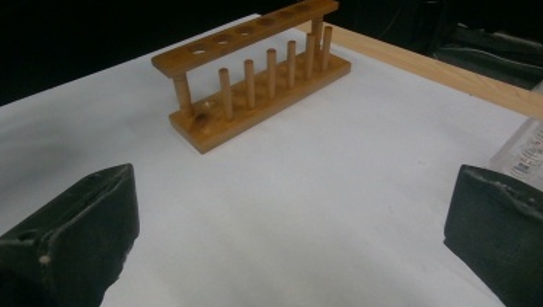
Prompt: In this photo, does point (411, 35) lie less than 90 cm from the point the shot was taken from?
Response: no

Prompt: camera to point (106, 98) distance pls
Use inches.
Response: About 16.1 in.

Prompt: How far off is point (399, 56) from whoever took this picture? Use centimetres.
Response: Point (399, 56) sits about 51.1 cm away.

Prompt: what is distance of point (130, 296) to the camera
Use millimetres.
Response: It's about 218 mm away.

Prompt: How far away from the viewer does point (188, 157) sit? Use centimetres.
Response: Roughly 32.3 cm.

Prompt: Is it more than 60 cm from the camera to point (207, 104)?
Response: no

